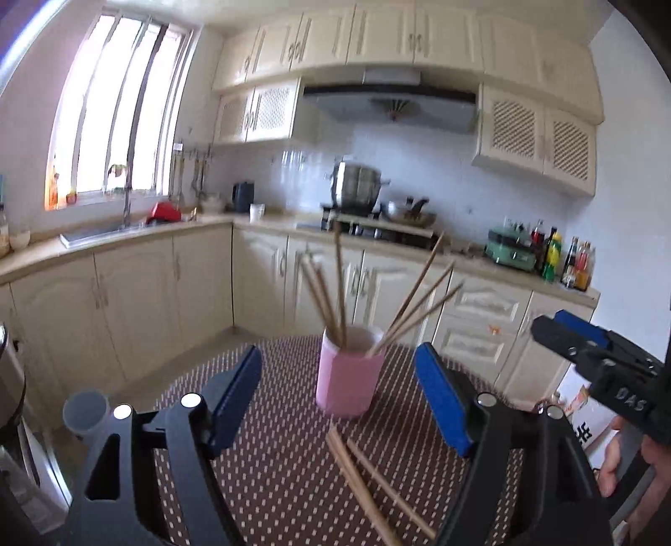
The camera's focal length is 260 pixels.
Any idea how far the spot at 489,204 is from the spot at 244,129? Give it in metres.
approx 1.635 metres
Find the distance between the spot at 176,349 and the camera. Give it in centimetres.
Close to 108.2 centimetres.
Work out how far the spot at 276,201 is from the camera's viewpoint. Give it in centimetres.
It's about 180.0 centimetres away.
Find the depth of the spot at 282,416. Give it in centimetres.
The spot at 282,416 sits about 28.3 centimetres away.
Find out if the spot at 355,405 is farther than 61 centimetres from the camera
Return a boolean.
false
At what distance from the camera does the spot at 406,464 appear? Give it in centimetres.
It's about 22.6 centimetres away.
